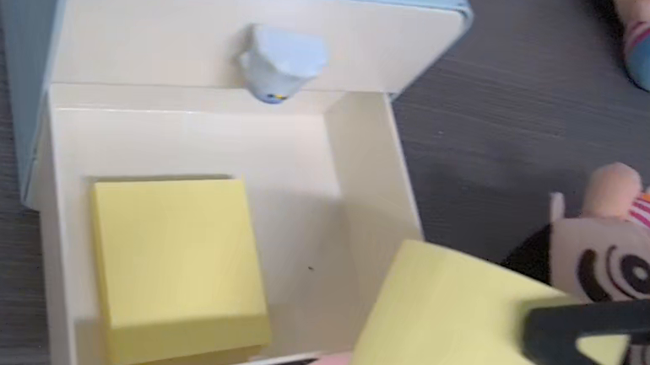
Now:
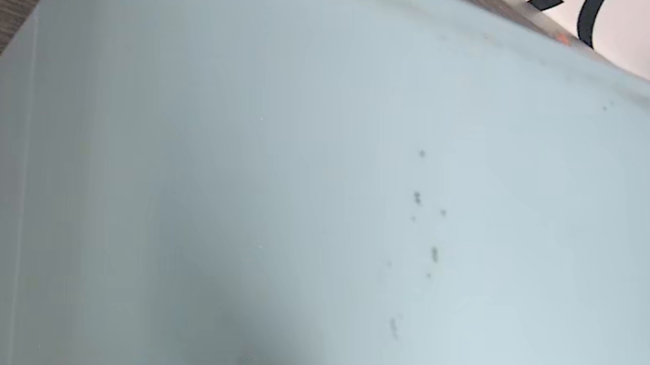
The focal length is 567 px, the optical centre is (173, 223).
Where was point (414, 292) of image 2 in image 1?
out of view
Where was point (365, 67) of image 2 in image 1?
out of view
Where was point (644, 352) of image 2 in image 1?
out of view
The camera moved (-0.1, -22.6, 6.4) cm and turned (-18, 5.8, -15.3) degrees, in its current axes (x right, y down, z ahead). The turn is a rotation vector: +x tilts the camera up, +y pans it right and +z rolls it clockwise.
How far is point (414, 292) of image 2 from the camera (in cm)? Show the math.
In image 1: out of view, so can't triangulate
Depth ≈ 10.1 cm
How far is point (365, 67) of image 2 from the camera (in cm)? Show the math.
In image 1: out of view, so can't triangulate
Depth ≈ 9.7 cm
